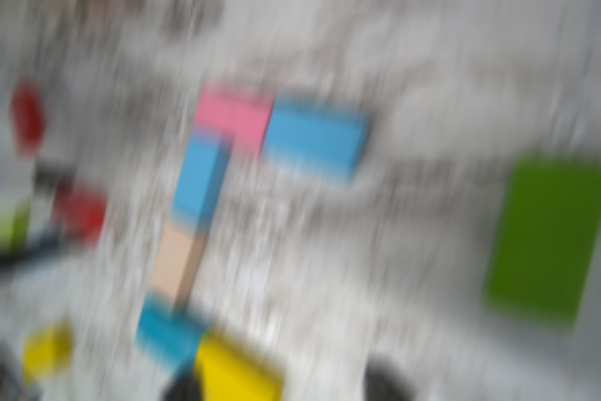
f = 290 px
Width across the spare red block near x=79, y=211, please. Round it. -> My estimate is 4 centimetres.
